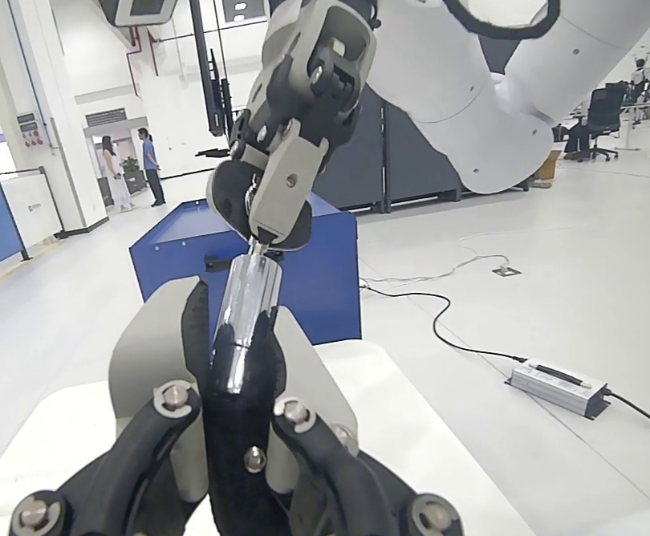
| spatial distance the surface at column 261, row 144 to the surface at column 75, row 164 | 6.65 m |
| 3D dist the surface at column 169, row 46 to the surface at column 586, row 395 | 7.69 m |
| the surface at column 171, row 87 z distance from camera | 6.81 m |
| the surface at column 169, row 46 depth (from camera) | 6.67 m |
